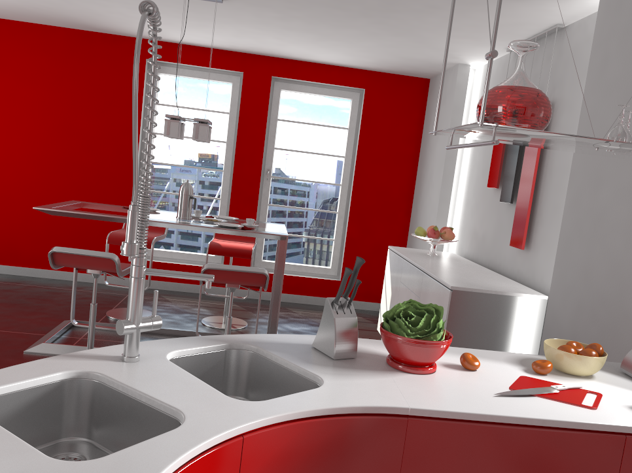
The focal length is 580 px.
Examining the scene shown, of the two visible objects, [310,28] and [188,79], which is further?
[188,79]

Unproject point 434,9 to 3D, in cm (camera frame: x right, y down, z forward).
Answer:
(77, -149, 382)

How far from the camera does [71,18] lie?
545 cm

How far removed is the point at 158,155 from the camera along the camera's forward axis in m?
6.25

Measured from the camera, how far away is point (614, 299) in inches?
104

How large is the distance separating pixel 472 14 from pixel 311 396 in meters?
3.17

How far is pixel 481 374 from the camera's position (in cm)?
184

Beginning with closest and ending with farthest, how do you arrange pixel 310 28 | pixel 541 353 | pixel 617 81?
1. pixel 617 81
2. pixel 541 353
3. pixel 310 28

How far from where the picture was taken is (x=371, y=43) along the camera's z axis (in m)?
4.97

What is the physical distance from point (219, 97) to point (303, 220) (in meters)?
1.61

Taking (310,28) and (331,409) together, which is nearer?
(331,409)

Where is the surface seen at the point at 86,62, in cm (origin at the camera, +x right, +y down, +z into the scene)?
(-235, -178, 596)

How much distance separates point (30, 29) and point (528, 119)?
5768mm

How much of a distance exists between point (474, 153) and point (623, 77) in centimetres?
249

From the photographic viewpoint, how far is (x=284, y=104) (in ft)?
20.7

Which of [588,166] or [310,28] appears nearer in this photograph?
[588,166]

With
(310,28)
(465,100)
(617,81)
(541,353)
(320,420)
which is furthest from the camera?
(465,100)

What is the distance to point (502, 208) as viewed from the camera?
14.8ft

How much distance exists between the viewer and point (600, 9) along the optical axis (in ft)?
9.99

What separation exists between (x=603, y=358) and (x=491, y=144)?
0.88 metres

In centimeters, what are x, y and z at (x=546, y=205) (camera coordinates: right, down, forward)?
(151, -20, 381)

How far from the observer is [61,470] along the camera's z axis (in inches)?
39.9

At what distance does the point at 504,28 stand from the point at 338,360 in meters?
3.15
